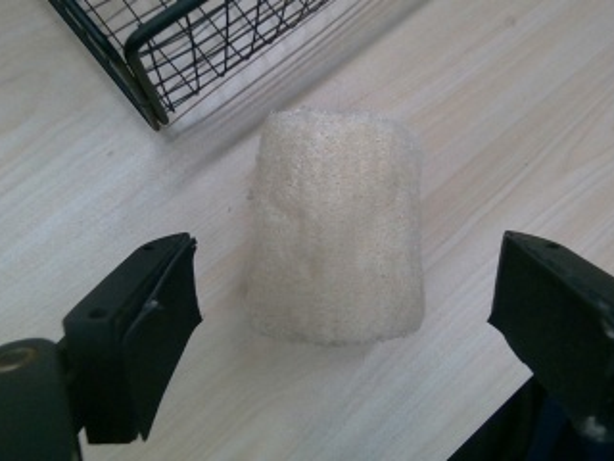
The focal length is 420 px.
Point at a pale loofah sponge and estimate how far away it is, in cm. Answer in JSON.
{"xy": [334, 271], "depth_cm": 13.0}
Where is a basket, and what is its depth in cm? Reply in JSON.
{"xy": [213, 27], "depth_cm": 18.3}
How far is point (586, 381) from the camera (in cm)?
7.1
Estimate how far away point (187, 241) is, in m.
0.096
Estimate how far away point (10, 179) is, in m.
0.167
